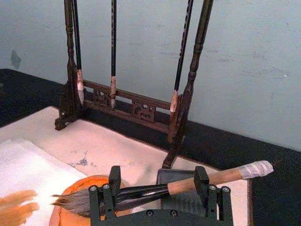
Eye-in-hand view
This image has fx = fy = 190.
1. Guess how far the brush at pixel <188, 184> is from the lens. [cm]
20.8 cm.
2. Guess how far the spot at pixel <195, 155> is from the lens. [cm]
36.7 cm.
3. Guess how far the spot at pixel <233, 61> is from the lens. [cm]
39.6 cm.
